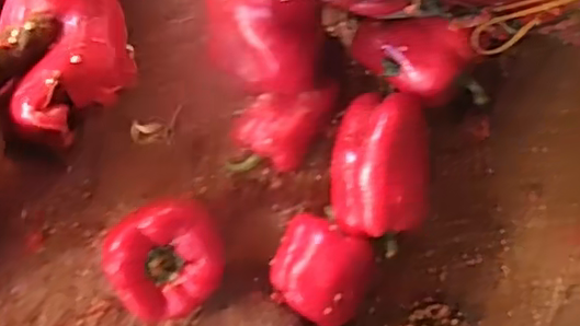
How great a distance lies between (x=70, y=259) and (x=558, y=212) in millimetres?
443

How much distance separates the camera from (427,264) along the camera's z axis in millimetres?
617

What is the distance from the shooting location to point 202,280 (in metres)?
0.568

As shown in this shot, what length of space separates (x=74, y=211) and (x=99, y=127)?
0.276 ft

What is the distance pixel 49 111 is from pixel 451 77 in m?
0.331

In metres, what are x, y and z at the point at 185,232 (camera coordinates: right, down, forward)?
(-0.086, 0.057, 0.565)

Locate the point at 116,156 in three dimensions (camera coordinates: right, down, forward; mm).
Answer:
(-161, -6, 634)

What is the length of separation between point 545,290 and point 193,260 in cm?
30.3

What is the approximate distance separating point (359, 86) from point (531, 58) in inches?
5.88

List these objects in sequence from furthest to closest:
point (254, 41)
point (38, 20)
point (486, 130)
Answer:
point (486, 130) > point (254, 41) > point (38, 20)

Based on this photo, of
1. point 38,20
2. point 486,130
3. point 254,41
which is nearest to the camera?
point 38,20

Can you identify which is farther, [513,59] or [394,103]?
[513,59]

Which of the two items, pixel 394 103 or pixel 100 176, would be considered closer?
pixel 394 103

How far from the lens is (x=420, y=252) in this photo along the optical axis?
0.618m

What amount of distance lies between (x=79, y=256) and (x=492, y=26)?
0.413 metres

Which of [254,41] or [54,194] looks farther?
[54,194]

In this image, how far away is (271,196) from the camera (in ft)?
2.048

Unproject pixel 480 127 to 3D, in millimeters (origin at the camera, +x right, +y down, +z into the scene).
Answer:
(165, -31, 612)

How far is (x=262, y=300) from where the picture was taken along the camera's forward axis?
1.933ft

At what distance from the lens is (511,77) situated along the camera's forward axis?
0.623 meters

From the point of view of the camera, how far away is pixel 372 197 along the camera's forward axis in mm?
552

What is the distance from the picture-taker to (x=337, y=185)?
581 mm

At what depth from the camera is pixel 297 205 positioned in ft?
2.062
